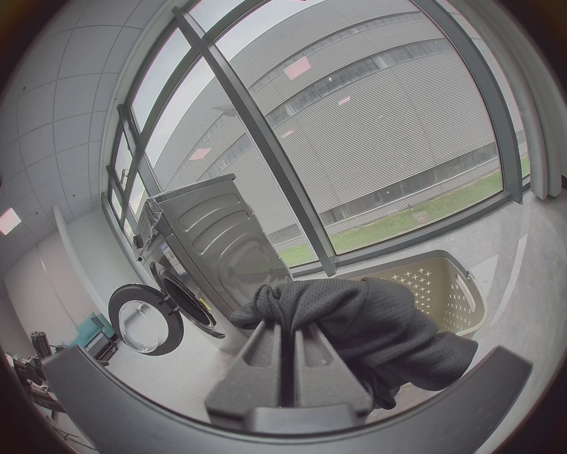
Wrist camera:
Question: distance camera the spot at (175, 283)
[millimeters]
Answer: Approximately 479 millimeters.

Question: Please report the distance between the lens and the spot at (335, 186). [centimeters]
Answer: Looks like 90.8 centimeters.

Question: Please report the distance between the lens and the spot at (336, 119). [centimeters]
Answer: Close to 73.4 centimeters.

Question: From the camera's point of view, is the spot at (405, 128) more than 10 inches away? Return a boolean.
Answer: True

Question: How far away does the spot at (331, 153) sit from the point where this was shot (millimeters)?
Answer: About 829 millimeters.

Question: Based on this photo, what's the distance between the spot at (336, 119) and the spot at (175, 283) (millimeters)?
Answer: roughly 1106 millimeters

